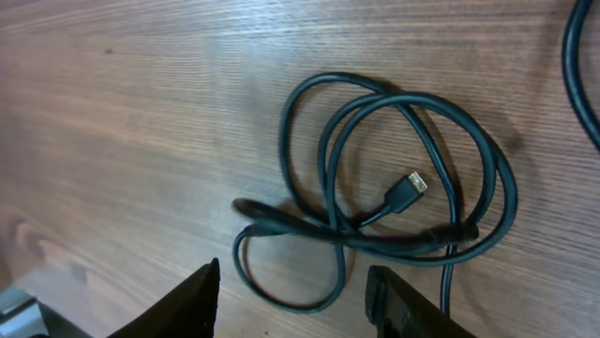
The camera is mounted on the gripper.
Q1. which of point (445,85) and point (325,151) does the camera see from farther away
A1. point (325,151)

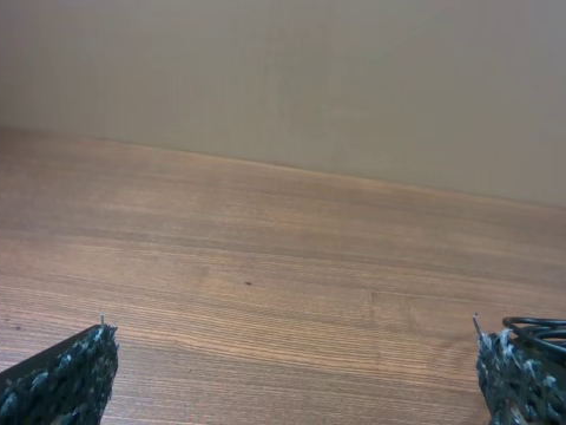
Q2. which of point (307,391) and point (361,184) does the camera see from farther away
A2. point (361,184)

